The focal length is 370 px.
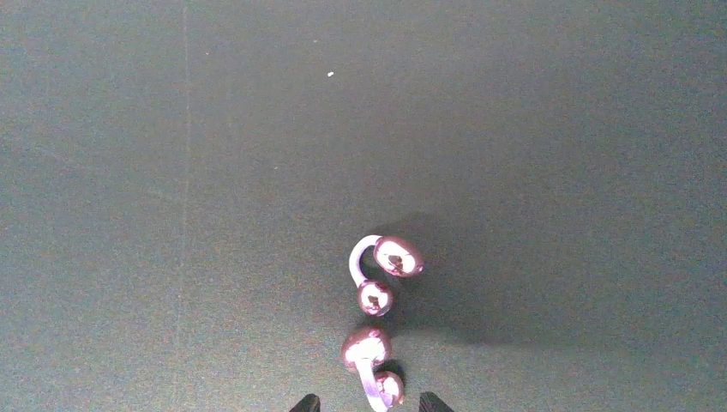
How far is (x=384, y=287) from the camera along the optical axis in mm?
137

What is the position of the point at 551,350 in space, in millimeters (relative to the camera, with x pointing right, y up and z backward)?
(69, -51, -132)

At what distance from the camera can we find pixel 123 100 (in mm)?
180

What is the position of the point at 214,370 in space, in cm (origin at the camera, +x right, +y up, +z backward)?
(-5.8, -6.5, -14.8)

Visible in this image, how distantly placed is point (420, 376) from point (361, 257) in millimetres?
49

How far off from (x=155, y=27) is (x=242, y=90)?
6.3 cm

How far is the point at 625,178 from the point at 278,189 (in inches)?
5.41

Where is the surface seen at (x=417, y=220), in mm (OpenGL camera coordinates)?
(23, -5, -148)

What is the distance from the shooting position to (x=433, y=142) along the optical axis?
153 millimetres

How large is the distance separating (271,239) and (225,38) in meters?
0.10

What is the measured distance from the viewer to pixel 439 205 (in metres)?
0.15

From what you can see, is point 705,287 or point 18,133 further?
point 18,133

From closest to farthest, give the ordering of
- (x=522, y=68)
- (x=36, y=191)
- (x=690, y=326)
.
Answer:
1. (x=690, y=326)
2. (x=522, y=68)
3. (x=36, y=191)

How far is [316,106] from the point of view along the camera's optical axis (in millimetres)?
164

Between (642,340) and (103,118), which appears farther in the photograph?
(103,118)

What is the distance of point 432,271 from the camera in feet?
0.47

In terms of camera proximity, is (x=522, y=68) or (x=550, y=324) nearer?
(x=550, y=324)

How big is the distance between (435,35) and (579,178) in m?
0.08

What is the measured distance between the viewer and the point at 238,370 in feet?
0.48

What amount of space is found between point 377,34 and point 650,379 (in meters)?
0.17

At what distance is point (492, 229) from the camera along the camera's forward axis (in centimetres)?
14.3

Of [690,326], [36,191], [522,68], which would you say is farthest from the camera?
[36,191]

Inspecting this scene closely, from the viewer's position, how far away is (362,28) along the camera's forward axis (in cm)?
16.8
